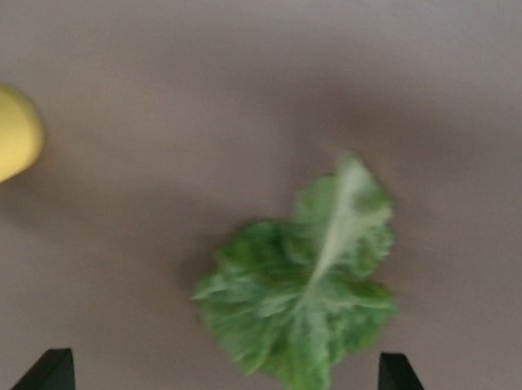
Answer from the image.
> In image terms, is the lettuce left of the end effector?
no
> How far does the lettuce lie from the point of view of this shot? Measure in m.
0.319 m
